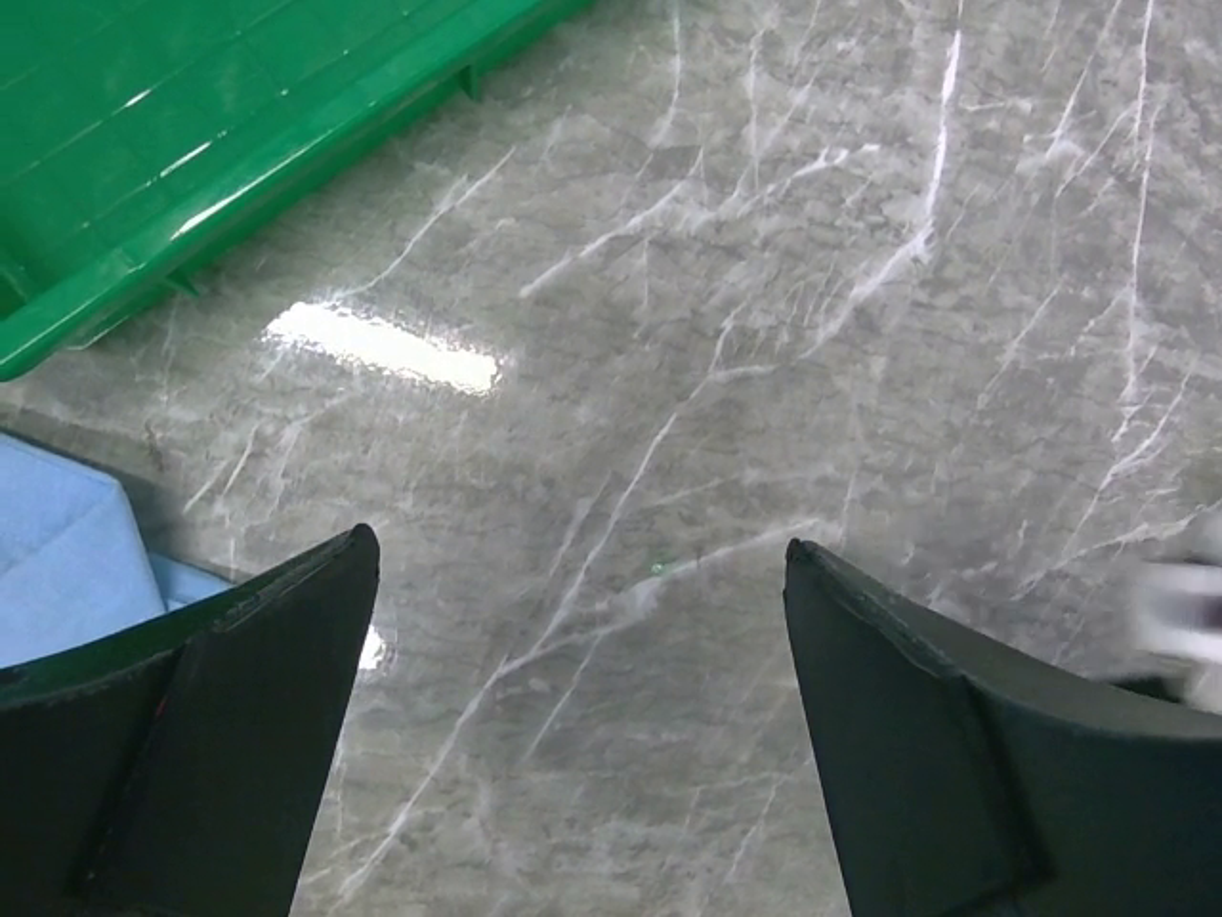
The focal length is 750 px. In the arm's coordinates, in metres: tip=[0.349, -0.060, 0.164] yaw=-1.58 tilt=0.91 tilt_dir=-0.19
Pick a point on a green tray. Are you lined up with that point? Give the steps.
Green tray: pixel (167, 123)
Spot straight below the gripper: (512, 512)
Error right in the image ~ -0.126 m
Error up in the image ~ 0.141 m
Image right, in the arm's axes = (cos(yaw), sin(yaw)) = (cos(-1.58), sin(-1.58)) = (-0.009, -1.000)
Image up, in the arm's axes = (-sin(yaw), cos(yaw)) = (1.000, -0.009)
Move = error right * image right + error up * image up = -0.126 * (-0.009, -1.000) + 0.141 * (1.000, -0.009) = (0.142, 0.125) m
Target = tip + move = (0.349, -0.060) + (0.142, 0.125) = (0.491, 0.065) m
Length of the move = sqrt(0.142**2 + 0.125**2) = 0.189 m
Lined up (within 0.02 m)? 0.189 >= 0.02, so no
